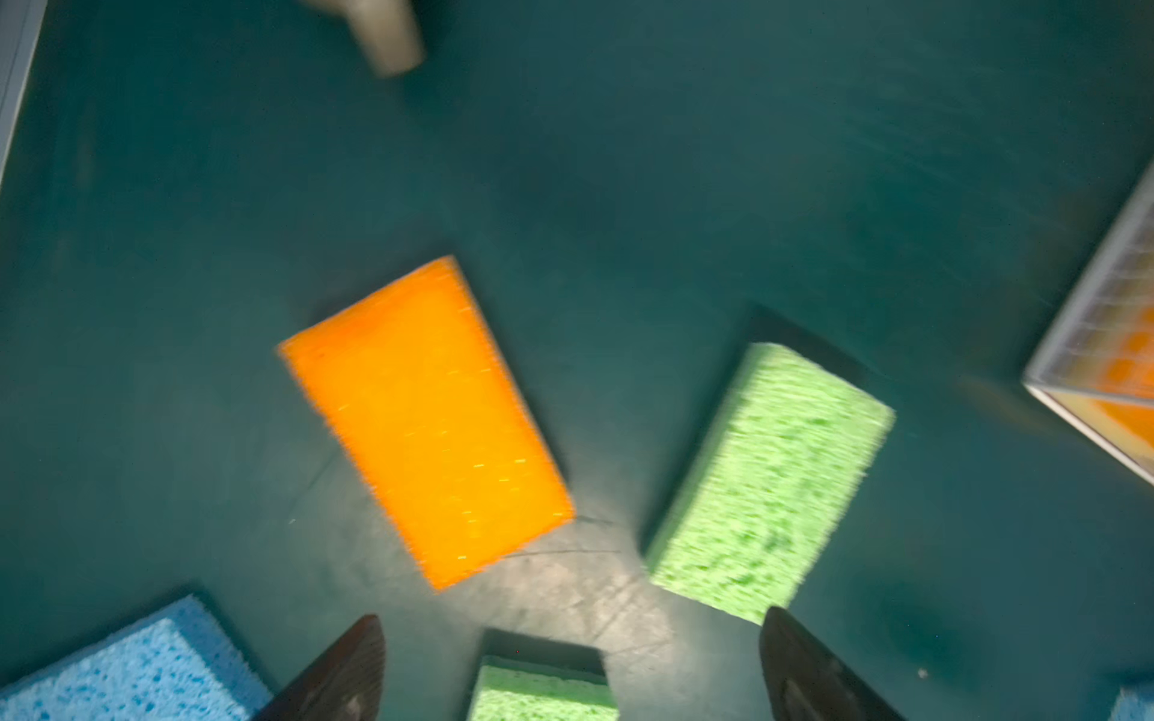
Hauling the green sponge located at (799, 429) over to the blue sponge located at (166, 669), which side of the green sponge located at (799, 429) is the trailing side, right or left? Right
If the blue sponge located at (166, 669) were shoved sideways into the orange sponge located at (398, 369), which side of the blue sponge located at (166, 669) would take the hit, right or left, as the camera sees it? Right
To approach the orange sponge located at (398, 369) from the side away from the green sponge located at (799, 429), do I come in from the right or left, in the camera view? Left
